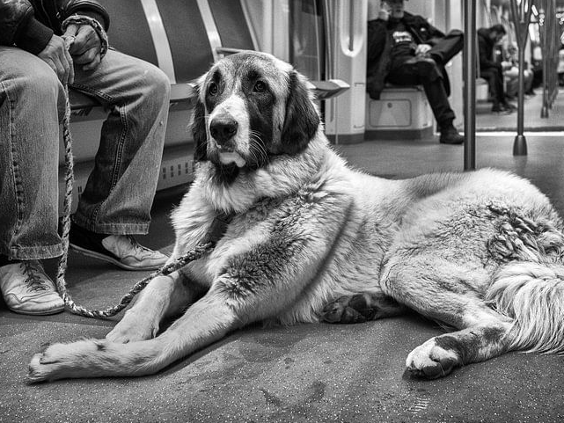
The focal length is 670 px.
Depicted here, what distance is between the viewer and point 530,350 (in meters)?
1.88

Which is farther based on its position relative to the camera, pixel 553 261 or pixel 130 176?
pixel 130 176

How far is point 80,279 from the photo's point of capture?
2.88m

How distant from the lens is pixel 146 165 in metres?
3.03

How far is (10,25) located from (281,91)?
96 centimetres

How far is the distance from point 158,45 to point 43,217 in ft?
8.55

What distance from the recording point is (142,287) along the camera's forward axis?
2.24 metres

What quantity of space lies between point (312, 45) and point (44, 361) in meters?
4.62

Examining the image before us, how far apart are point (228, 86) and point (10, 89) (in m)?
0.75

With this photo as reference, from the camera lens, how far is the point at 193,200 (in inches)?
94.9

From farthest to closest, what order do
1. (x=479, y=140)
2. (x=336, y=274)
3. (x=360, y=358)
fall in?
1. (x=479, y=140)
2. (x=336, y=274)
3. (x=360, y=358)

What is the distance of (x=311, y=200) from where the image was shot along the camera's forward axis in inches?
90.0

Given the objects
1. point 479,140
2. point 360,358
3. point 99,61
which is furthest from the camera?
point 479,140

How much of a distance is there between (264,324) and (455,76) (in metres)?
9.87

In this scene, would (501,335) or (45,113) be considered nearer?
(501,335)

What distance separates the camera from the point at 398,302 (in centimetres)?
228

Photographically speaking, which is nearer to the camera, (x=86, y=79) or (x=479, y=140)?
(x=86, y=79)

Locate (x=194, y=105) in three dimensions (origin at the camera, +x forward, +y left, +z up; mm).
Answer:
(2422, 312, 378)

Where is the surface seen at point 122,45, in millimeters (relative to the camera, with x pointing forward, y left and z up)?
(4434, 1042, 1088)

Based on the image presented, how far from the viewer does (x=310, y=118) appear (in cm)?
235

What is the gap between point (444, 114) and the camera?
873 cm

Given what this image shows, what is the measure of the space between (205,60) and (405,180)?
2989 mm

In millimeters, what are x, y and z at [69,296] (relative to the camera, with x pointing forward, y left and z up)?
(2456, 770, -310)
